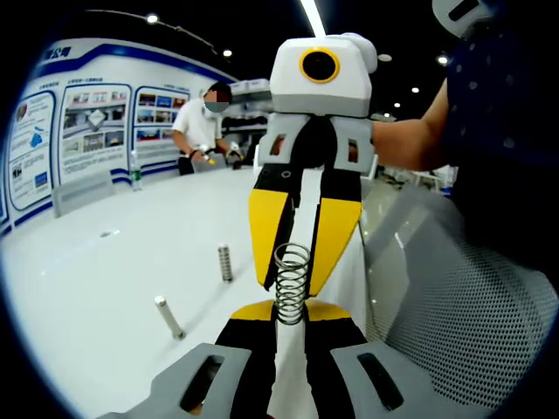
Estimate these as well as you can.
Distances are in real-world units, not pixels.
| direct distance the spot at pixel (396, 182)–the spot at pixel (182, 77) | 561.6 cm. |
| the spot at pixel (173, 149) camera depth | 219.2 cm. |
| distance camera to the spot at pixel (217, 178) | 108.4 cm. |
